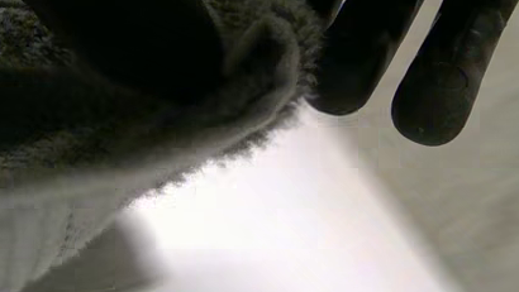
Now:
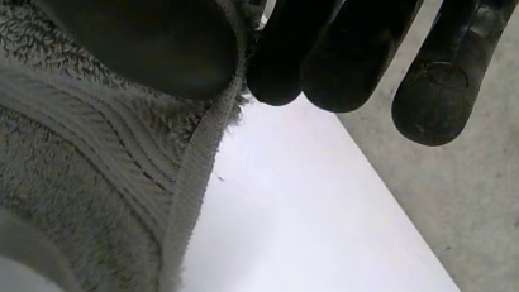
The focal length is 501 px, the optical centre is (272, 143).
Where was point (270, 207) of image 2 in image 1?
out of view
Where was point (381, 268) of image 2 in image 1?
out of view
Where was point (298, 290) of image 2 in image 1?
out of view
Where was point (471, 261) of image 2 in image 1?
out of view
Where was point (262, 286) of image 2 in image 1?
out of view
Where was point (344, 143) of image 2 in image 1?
out of view
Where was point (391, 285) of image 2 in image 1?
out of view
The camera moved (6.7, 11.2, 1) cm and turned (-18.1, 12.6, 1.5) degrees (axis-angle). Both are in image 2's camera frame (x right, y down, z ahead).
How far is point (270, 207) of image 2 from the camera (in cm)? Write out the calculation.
In image 1: out of view, so can't triangulate
Depth by eye ≈ 38.9 cm
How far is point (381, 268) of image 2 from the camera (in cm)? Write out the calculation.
In image 1: out of view, so can't triangulate
Depth by eye ≈ 47.3 cm
